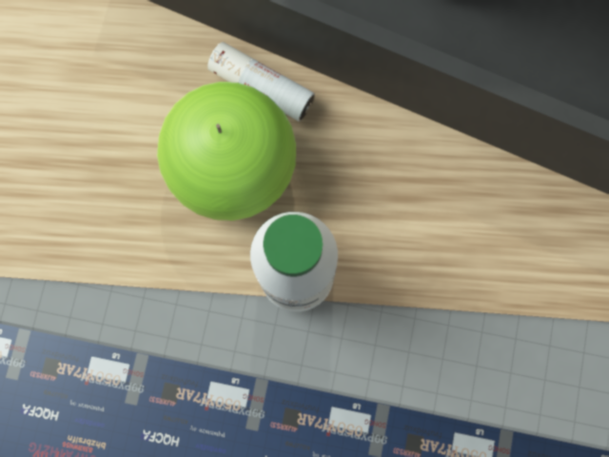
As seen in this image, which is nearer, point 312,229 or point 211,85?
point 312,229

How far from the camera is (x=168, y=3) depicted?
20.53 inches

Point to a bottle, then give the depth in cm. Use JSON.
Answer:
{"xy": [295, 261], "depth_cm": 38.5}

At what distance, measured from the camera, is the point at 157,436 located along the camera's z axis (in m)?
1.072

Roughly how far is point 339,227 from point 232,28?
0.489 ft

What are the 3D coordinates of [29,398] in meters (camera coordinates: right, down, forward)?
(-0.382, 0.236, 1.084)

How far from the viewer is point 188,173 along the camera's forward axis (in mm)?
438

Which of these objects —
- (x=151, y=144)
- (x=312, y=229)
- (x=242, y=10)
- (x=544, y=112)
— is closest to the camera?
(x=312, y=229)

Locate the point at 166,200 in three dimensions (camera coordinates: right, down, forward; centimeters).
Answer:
(-8.9, -1.8, 50.6)

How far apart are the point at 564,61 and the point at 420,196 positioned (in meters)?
0.135

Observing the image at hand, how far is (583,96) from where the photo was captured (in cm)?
51.4

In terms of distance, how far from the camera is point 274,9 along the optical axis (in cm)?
45.9

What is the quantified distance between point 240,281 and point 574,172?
0.223m

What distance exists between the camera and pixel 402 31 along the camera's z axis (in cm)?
52.4

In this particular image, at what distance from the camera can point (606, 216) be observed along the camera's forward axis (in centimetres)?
50.1

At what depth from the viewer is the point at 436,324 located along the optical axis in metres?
0.490

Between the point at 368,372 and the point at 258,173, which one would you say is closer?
the point at 258,173

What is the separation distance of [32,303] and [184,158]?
0.148 m
